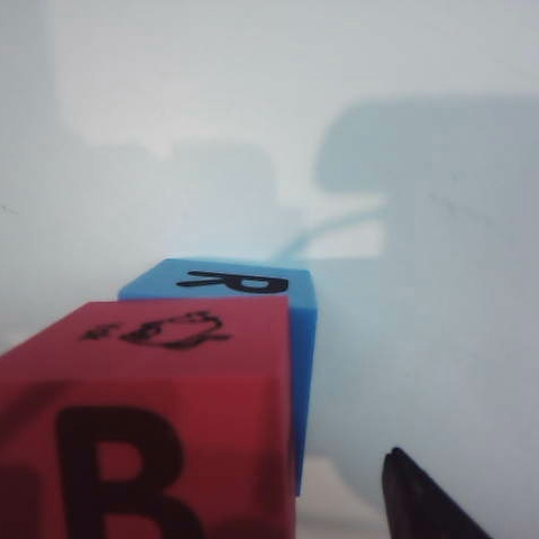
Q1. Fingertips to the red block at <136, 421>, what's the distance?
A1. Right now, the red block at <136, 421> is 0.024 metres from the gripper tips.

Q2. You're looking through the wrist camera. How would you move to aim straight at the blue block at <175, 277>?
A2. The gripper is lined up with the blue block at <175, 277> once it moves 0.012 metres to the left and 0.001 metres up.

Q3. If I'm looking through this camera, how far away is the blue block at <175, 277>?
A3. The camera is separated from the blue block at <175, 277> by 0.149 metres.

